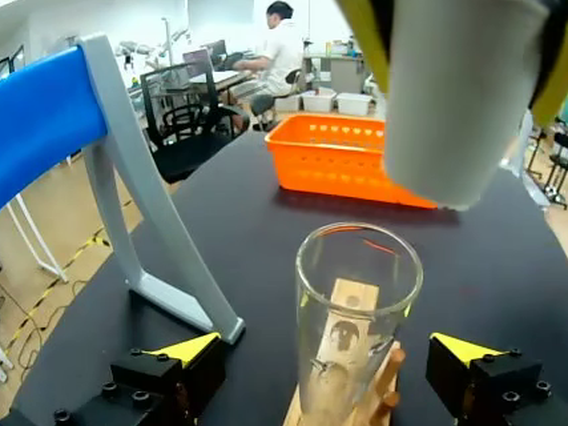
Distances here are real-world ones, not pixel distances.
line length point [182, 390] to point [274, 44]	8.1 feet
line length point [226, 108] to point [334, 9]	12.6 feet
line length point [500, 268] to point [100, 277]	1.8 feet
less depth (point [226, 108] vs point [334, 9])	point [226, 108]
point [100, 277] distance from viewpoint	1.1 feet
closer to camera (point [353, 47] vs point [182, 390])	point [182, 390]
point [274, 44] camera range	6.8 feet
